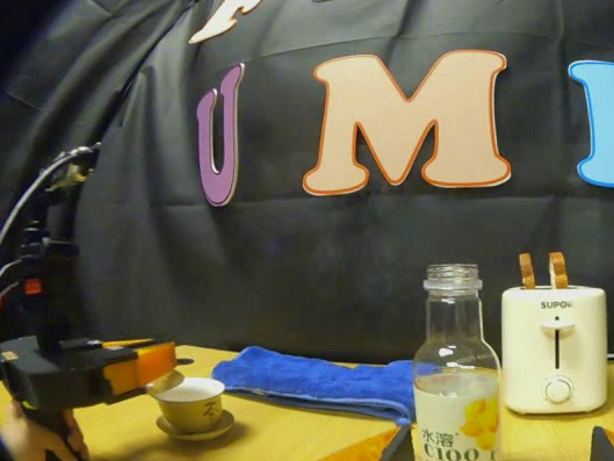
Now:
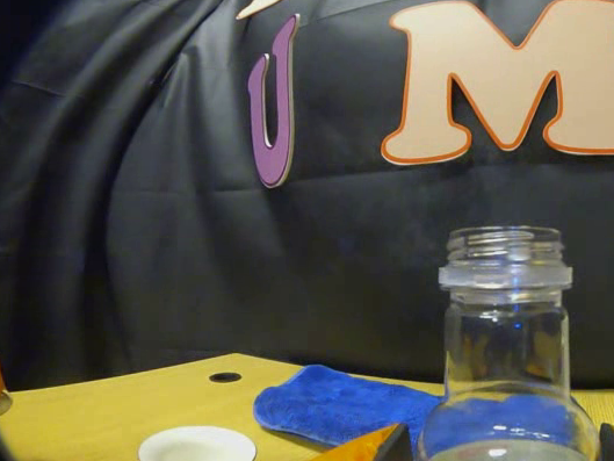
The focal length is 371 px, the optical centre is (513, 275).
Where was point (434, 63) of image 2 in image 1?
[345, 112]
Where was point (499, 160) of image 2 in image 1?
[389, 192]
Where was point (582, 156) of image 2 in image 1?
[450, 188]
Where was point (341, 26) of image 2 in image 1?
[277, 67]
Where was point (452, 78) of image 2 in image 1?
[357, 126]
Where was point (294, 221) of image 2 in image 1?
[235, 235]
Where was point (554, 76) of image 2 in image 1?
[434, 124]
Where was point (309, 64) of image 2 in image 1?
[250, 101]
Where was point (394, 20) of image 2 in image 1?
[317, 71]
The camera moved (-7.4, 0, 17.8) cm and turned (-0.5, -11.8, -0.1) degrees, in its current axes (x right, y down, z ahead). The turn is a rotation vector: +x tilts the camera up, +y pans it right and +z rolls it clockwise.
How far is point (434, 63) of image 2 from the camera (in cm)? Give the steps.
Match in image 1: (345, 112)
Lens distortion: too large to triangulate
Depth by eye ≈ 47.1 cm
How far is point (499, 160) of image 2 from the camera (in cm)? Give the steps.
Match in image 1: (389, 192)
Lens distortion: too large to triangulate
Depth by eye ≈ 48.6 cm
